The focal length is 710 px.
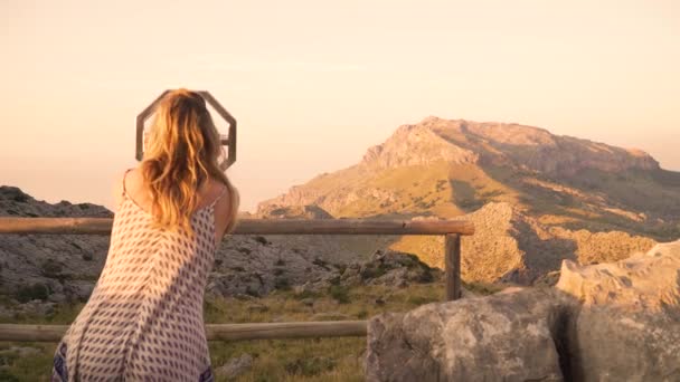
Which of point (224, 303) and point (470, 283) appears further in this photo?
point (470, 283)

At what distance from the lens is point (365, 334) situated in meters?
6.83

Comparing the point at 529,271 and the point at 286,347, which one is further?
the point at 529,271

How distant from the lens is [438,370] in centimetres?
514

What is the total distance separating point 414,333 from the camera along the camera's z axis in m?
5.34

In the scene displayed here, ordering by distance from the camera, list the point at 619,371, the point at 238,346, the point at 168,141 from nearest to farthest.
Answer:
1. the point at 168,141
2. the point at 619,371
3. the point at 238,346

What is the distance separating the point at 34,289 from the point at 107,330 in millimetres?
17713

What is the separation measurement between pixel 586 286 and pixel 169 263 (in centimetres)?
353

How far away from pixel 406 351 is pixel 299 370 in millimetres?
3523

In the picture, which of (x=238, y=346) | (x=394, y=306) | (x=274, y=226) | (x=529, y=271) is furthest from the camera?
(x=529, y=271)

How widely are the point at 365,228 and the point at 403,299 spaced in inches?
512

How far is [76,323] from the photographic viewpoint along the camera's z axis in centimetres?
286

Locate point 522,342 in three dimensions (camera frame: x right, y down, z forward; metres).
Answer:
(1.31, 1.08, 5.06)

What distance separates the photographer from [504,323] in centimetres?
513

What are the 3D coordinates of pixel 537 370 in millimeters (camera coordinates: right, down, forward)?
(1397, 1270, 5004)

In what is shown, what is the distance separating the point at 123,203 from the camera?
2973 millimetres

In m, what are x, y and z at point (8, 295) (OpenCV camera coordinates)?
(-8.69, 2.74, 18.53)

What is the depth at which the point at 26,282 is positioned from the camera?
20250mm

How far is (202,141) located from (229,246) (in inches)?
1249

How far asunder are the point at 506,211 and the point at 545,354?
52.8 metres

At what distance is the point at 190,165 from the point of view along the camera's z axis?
2.87 m

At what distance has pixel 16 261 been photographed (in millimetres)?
22484

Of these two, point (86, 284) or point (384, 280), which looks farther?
point (384, 280)
